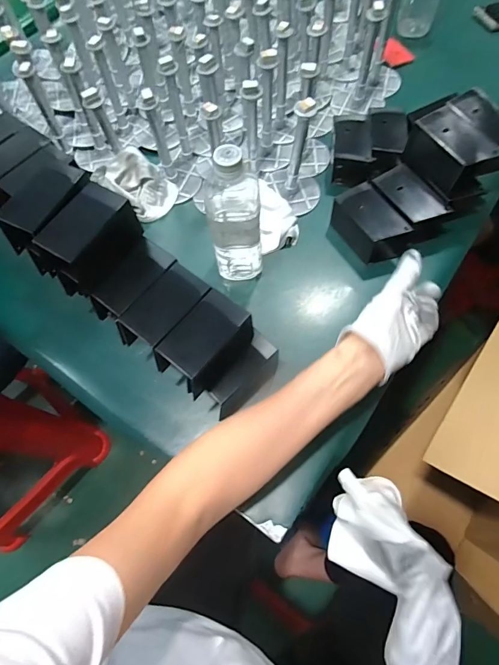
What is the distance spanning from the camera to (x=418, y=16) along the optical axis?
0.76m

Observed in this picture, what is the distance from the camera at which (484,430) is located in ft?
1.88

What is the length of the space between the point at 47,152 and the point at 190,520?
1.683 ft

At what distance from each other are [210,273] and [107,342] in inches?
7.04

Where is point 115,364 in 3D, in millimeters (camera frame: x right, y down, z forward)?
(-184, 43, 527)

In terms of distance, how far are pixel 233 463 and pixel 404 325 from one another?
23.9 centimetres

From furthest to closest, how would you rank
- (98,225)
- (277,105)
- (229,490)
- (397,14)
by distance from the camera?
(397,14) > (277,105) > (98,225) > (229,490)

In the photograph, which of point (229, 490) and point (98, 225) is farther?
point (98, 225)

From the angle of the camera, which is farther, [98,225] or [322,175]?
[322,175]

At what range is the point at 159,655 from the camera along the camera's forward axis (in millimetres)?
411

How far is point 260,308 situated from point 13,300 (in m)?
0.37

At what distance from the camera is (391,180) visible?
55.1cm

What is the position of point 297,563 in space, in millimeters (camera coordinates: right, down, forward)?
(116, 561, 929)

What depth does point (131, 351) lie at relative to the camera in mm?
530

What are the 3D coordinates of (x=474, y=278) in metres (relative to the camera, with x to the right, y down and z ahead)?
(0.525, -0.125, 0.893)

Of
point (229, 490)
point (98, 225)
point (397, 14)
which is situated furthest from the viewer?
point (397, 14)

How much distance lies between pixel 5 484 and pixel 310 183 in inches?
49.56

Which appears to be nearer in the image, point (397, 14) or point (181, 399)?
point (181, 399)

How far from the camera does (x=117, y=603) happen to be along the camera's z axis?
23.8 centimetres

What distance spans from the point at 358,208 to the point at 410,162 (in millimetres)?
151

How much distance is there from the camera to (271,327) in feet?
1.75

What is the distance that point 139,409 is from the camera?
1.600ft

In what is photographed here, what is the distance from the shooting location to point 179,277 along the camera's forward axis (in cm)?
43.0
